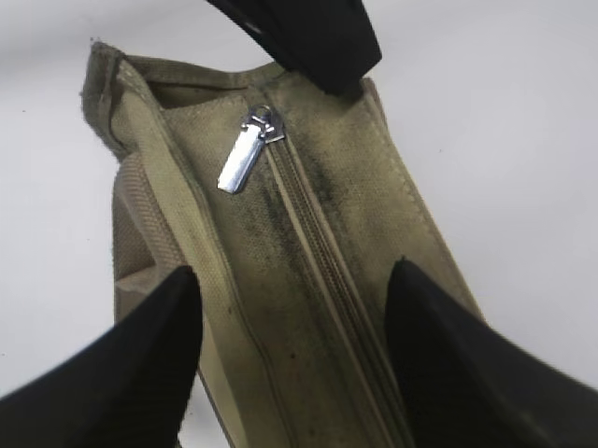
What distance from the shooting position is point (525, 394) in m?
0.065

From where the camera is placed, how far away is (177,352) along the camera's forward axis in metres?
0.097

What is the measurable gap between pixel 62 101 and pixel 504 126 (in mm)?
333

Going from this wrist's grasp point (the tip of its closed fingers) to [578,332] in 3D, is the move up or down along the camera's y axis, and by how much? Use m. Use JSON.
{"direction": "down", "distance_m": 0.061}

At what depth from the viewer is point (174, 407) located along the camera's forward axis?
96 mm

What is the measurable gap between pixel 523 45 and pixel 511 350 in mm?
353

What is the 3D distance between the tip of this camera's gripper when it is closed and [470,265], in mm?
232

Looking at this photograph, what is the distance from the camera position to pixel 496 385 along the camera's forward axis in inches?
2.68

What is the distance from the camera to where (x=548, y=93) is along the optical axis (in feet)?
1.170

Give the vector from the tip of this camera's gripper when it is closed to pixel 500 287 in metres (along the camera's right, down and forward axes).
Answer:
(0.140, 0.030, 0.199)

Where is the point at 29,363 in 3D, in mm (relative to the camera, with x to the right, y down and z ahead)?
(-176, 101, 299)

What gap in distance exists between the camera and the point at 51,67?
1.164 feet

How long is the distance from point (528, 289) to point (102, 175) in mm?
313

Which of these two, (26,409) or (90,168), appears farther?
(90,168)

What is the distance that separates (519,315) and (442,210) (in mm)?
89

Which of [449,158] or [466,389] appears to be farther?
[449,158]

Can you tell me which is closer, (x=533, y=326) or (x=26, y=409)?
(x=26, y=409)

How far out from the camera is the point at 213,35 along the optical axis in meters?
0.366

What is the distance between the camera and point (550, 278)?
0.324 metres

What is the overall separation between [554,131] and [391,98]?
0.126 metres

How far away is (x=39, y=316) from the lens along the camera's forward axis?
0.307 meters

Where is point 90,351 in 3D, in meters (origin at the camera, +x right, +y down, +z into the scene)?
(-0.037, 0.025, 0.081)

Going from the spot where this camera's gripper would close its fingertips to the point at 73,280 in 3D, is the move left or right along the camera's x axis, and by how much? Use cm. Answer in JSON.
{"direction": "left", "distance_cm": 15.4}

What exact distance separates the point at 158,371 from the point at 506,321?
290 millimetres

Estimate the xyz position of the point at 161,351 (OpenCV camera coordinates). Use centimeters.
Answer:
(-2.7, 2.7, 8.7)
